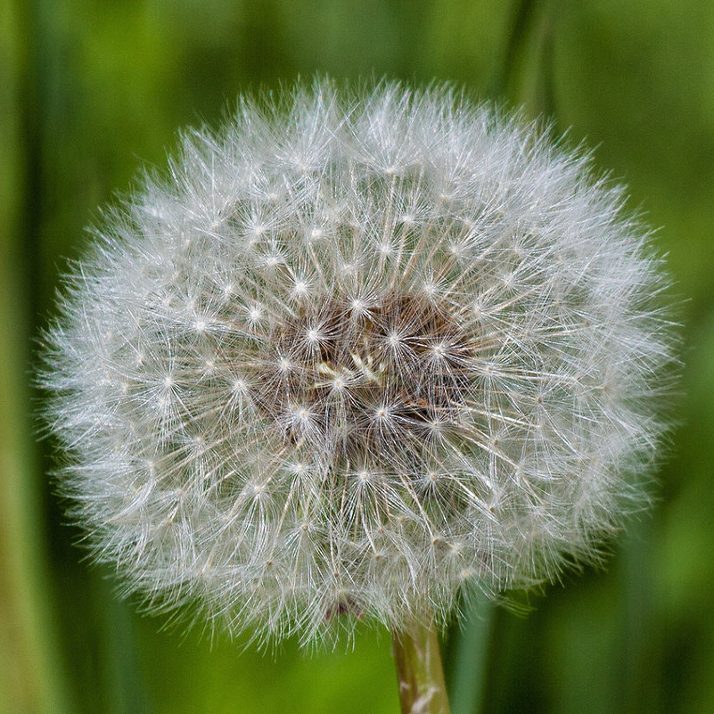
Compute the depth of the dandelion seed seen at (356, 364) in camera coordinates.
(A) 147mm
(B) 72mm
(B) 72mm
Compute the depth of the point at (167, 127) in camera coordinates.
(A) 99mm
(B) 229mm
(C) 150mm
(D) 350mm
(A) 99mm
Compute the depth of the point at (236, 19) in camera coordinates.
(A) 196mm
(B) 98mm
(B) 98mm
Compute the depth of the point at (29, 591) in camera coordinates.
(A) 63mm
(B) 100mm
(B) 100mm
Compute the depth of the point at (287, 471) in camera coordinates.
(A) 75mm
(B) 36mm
(A) 75mm
